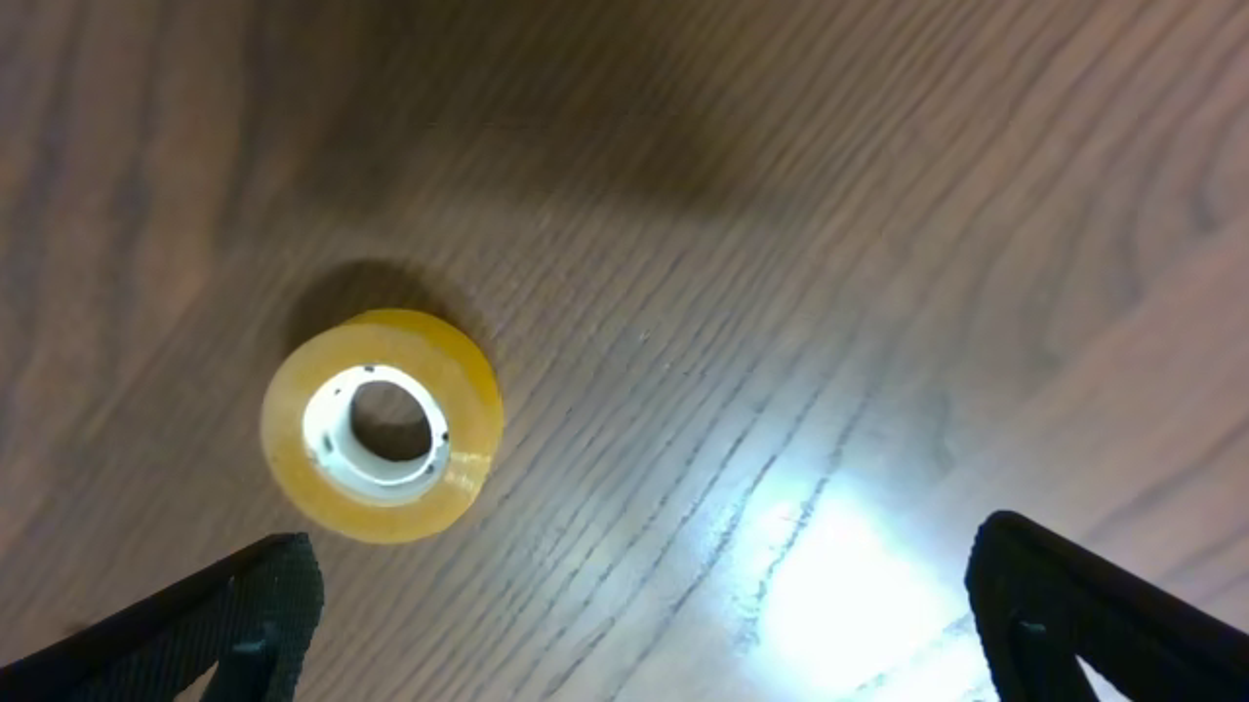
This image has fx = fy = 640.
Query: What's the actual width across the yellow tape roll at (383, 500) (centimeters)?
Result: Approximately 5.4 centimeters
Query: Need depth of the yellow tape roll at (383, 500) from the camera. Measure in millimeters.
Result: Approximately 156 millimeters
